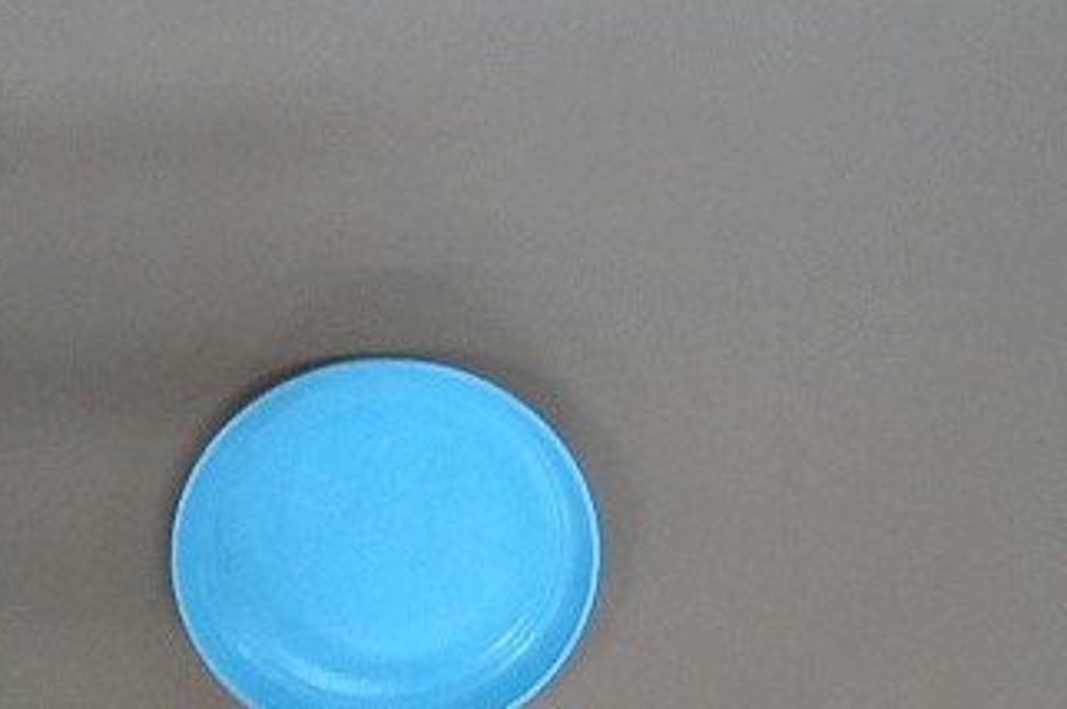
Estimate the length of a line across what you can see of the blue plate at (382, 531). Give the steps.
Physical size ≈ 19.6 cm
Edges: (173, 554), (598, 554)
Size in pixels = 598 − 173 = 425 px
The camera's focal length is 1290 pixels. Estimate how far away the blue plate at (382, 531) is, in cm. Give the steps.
Distance from the camera = focal length × physical size ÷ size in pixels = 1290 × 19.6 ÷ 425 = 59.5 cm
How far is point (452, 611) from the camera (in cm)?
62.2
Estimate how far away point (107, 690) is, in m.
0.630
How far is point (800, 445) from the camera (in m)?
0.610
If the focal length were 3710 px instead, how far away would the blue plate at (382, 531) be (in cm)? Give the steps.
Distance from the camera = focal length × physical size ÷ size in pixels = 3710 × 19.6 ÷ 425 = 171.1 cm
